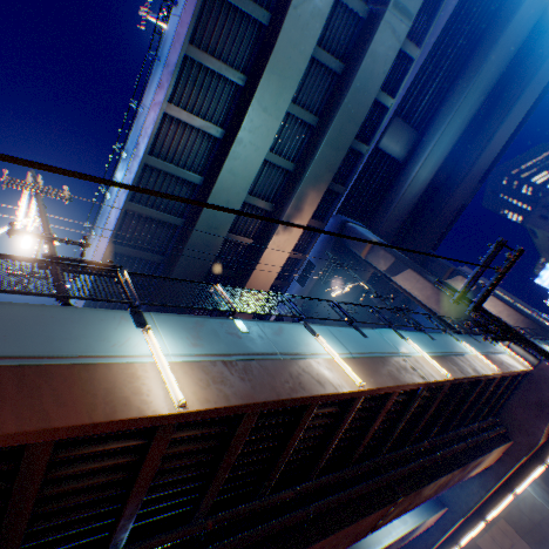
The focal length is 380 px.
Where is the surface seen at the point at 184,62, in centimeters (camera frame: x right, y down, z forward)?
(-419, -984, 1742)

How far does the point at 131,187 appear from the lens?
242cm

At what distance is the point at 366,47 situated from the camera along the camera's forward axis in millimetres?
20169

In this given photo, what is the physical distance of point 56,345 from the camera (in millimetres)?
5735

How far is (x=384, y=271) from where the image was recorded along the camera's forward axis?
87.1 feet

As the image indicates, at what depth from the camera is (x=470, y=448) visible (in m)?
16.6

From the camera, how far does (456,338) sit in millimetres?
17428

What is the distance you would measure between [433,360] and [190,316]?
8952mm

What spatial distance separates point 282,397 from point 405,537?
17506 millimetres

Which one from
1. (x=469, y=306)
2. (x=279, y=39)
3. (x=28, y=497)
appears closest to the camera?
(x=28, y=497)

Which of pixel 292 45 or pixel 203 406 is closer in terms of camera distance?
pixel 203 406

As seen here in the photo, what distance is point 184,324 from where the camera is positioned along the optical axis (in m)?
7.89

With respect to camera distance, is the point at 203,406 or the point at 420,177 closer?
the point at 203,406

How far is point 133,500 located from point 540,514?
103 feet

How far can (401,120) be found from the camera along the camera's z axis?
27945 millimetres

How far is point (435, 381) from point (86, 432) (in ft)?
34.5

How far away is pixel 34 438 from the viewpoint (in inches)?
179

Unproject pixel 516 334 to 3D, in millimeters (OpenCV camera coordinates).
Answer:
(5185, 1295, 8129)

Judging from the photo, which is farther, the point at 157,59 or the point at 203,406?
the point at 157,59

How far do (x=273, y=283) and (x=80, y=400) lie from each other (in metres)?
23.6

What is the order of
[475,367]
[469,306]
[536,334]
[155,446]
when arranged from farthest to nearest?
[536,334] → [475,367] → [469,306] → [155,446]

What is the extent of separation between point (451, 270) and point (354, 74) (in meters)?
23.3

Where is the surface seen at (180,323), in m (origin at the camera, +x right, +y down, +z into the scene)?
(-1.99, 1.02, 7.85)
